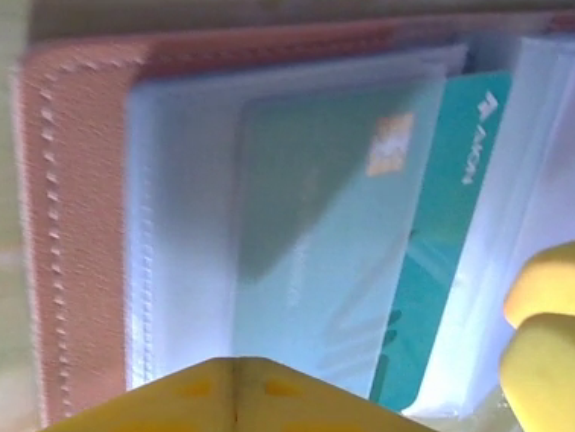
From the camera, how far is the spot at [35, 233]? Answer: 8.2 centimeters
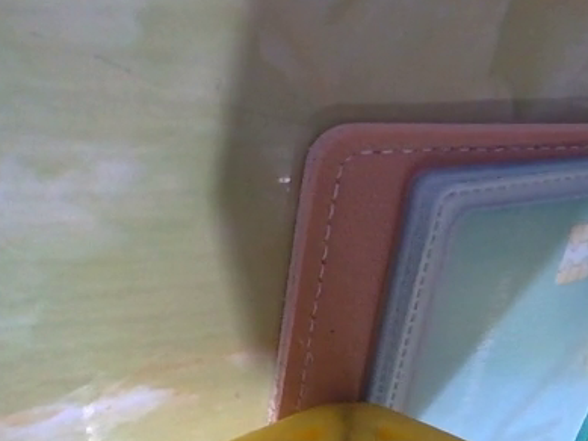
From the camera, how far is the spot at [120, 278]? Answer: 6.9 centimeters
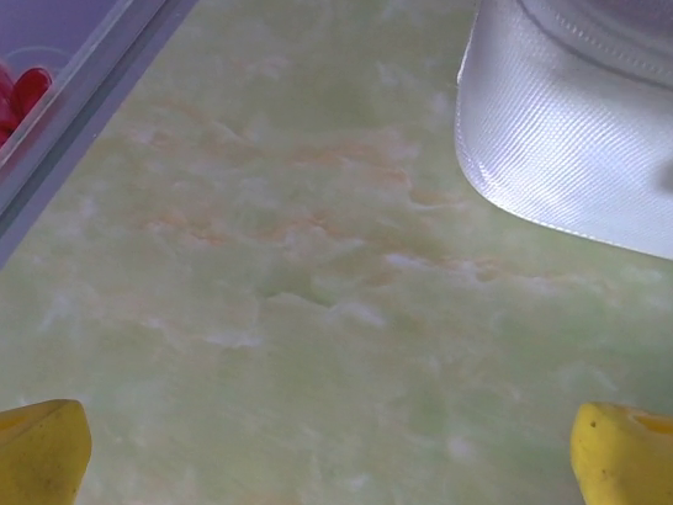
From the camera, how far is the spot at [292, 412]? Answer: 16.8 centimeters
